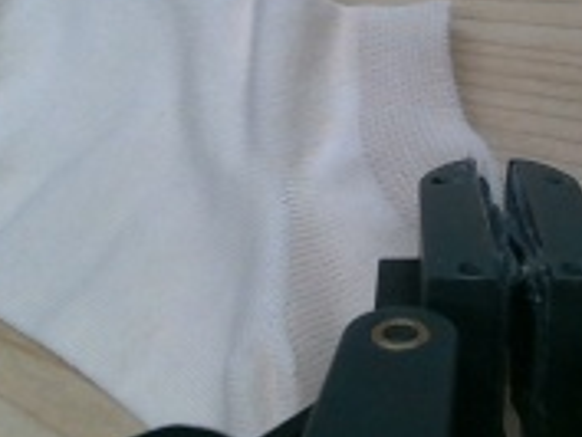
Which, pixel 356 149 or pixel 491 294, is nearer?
pixel 491 294

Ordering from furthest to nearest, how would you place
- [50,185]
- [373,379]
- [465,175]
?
[50,185], [465,175], [373,379]

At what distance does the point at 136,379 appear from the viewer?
13.0 centimetres

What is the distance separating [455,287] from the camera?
0.073 metres

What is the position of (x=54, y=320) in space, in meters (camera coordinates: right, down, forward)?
(-0.042, 0.018, 0.143)

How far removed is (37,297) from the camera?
0.147m

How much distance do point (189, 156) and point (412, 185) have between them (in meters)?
0.055

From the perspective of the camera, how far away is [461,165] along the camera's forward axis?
0.096 m

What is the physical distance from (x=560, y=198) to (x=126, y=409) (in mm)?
82

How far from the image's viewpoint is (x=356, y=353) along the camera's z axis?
0.219ft

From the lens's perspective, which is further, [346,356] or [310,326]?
[310,326]

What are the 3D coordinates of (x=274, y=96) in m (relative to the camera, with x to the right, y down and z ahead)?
(-0.002, -0.021, 0.125)

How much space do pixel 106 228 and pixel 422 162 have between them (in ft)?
0.223

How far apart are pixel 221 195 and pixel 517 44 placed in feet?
0.204

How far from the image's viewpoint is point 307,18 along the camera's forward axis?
0.136 m

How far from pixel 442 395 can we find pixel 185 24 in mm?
119

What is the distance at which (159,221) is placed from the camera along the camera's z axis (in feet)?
0.468

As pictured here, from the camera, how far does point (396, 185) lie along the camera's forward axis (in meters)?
0.106

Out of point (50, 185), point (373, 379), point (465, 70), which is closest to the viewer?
point (373, 379)

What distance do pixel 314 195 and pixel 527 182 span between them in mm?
33

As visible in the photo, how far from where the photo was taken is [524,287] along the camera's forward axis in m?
0.076

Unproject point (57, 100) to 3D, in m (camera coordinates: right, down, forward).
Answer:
(-0.049, -0.026, 0.167)

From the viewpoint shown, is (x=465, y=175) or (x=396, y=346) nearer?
(x=396, y=346)
